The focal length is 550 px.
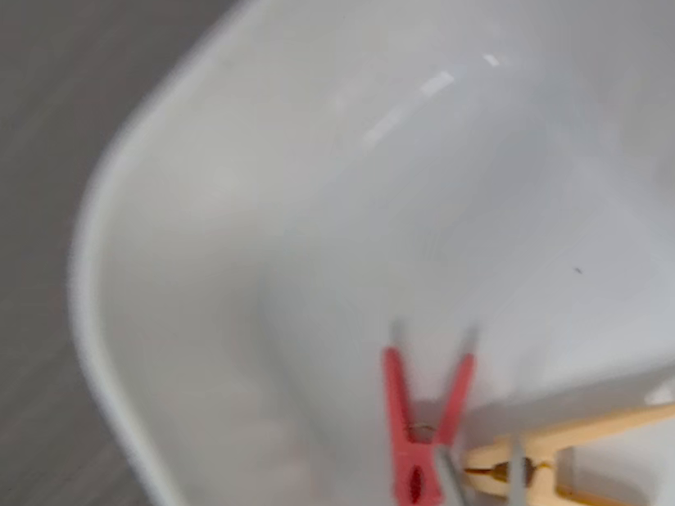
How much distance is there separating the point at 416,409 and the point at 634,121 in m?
0.104

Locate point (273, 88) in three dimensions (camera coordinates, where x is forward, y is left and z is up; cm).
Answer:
(16.0, 1.6, 4.0)

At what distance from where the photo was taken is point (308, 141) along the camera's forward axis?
177mm

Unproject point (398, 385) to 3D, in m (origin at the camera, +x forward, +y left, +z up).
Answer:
(0.174, -0.020, -0.040)

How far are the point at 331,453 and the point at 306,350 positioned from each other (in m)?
0.034

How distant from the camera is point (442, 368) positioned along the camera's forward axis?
0.574ft

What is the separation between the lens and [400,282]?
7.26 inches

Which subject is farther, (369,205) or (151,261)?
(369,205)

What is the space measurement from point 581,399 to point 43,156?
0.744 feet

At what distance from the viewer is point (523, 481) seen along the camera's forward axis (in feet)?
0.501

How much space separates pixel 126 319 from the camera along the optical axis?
162 mm

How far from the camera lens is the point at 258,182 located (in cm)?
18.1

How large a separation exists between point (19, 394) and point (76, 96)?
0.114 meters

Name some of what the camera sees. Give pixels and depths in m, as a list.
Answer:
- white bin (83, 285): 0.155 m
- red clothespin (416, 454): 0.165 m

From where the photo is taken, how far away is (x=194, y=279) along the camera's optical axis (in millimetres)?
187

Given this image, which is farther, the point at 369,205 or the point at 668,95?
the point at 369,205

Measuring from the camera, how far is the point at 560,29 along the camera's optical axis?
0.157 meters

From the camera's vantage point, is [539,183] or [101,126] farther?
[101,126]
